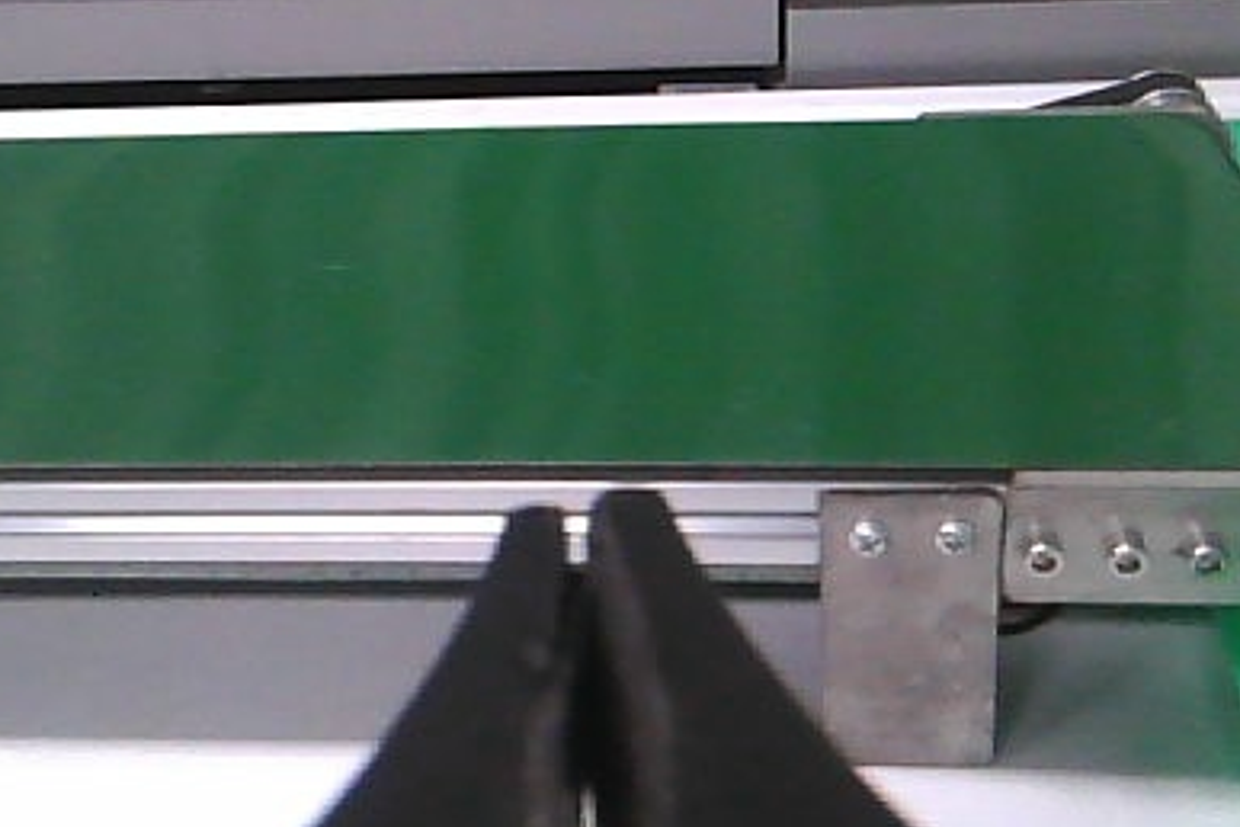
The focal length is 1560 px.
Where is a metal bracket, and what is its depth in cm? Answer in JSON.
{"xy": [911, 559], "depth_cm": 30.1}
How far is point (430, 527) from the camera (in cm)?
31.4
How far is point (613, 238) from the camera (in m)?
0.385
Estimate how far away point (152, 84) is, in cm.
63.9
